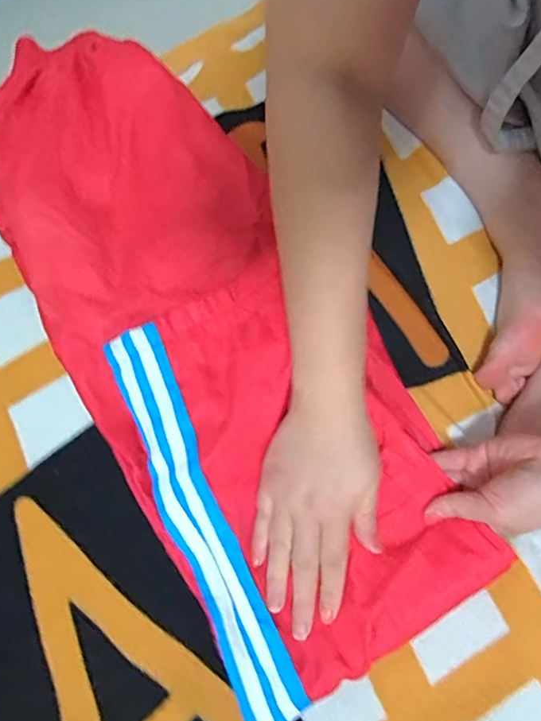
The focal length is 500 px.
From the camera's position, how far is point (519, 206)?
17.38 inches

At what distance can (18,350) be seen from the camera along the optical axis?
17.70 inches

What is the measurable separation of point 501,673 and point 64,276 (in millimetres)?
446

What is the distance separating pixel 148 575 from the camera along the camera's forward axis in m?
0.394

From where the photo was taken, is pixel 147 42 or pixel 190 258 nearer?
pixel 190 258

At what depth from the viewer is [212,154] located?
44.6 centimetres

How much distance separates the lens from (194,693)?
14.04 inches

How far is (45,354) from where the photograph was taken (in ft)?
1.464

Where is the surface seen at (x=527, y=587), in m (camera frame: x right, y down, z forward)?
(0.190, 0.168, 0.348)

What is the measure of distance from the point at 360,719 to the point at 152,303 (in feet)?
1.132

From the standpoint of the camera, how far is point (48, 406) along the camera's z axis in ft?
1.422

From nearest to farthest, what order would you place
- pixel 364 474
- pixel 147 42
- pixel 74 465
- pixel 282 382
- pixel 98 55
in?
pixel 364 474, pixel 282 382, pixel 74 465, pixel 98 55, pixel 147 42

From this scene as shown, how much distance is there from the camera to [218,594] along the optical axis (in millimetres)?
341

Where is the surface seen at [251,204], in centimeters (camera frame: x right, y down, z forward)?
(-1.4, -13.2, 42.8)

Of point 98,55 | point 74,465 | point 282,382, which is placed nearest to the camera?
point 282,382

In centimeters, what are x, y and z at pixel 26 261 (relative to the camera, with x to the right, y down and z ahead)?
(-20.1, -8.2, 43.8)

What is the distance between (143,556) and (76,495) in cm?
7.2

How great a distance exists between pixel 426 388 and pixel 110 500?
27.4cm

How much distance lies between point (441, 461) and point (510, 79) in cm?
29.6

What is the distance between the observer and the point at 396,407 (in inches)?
15.57

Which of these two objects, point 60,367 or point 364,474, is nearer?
point 364,474

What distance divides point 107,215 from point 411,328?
0.274 metres

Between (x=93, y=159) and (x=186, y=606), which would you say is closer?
(x=186, y=606)
